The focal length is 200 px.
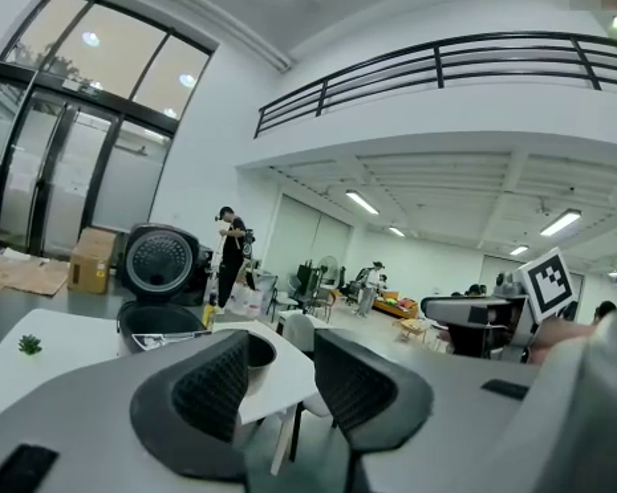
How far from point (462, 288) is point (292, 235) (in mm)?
4743

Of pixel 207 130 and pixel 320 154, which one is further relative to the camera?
pixel 207 130

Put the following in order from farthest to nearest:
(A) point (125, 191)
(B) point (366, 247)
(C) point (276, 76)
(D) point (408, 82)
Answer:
(B) point (366, 247) → (C) point (276, 76) → (A) point (125, 191) → (D) point (408, 82)

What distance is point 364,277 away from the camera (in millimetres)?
5618

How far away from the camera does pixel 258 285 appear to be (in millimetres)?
3523

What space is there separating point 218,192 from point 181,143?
1.026 m

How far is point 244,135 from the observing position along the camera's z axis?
10.626 ft

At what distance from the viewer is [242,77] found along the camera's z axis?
2891 millimetres

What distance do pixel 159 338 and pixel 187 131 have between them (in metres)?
3.371

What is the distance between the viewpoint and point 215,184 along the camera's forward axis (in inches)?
121.06

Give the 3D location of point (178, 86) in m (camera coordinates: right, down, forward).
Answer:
(-2.122, -2.713, 2.347)

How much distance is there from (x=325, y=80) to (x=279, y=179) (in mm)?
2135

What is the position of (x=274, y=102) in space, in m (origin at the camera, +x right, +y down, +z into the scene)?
(-0.553, -2.571, 3.033)

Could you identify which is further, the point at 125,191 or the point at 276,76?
the point at 276,76

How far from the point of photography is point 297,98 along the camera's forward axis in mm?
2654

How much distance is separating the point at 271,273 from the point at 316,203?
2184mm

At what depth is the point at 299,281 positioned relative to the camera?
458.1cm

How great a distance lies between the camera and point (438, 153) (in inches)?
75.64

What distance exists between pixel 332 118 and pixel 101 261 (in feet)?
10.464

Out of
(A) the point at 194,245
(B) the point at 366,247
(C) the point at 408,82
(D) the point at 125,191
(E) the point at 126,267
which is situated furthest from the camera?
(B) the point at 366,247

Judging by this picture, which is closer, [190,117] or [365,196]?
[190,117]

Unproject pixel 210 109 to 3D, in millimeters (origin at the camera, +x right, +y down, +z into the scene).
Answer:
(-1608, -2334, 2689)

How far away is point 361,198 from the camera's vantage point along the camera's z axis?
3368mm
